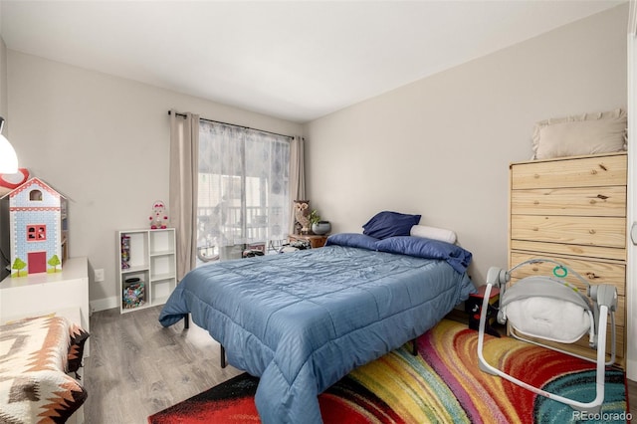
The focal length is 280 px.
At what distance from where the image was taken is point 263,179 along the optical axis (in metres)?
4.47

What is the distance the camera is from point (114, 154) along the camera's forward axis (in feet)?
10.7

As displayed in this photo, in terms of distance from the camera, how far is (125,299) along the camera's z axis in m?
3.16

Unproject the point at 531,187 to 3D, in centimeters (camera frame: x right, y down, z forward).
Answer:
(172, -20, 229)

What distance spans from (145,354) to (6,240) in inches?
71.9

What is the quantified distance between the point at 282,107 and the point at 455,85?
234cm

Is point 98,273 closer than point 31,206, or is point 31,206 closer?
point 31,206

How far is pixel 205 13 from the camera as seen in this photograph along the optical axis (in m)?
2.19

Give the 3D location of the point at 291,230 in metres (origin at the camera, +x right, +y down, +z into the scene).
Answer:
(-0.46, 0.31, 4.79)

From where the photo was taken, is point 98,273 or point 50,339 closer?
point 50,339

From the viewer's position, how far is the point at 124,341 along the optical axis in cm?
243

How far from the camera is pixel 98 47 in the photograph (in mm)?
2652

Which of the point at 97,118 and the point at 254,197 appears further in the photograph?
the point at 254,197

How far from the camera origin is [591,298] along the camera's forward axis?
5.63 ft

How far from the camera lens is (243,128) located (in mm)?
4203

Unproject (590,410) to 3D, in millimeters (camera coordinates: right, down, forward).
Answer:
(1453, 1060, 1519)

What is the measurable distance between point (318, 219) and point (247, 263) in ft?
7.50

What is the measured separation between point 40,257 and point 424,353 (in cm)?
320

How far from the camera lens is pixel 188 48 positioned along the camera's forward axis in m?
2.66

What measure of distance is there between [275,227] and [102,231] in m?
2.25

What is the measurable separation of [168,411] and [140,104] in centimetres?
327

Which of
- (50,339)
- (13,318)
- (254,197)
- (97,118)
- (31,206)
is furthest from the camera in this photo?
(254,197)

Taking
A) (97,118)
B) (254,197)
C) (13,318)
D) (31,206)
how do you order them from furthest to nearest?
(254,197) → (97,118) → (31,206) → (13,318)
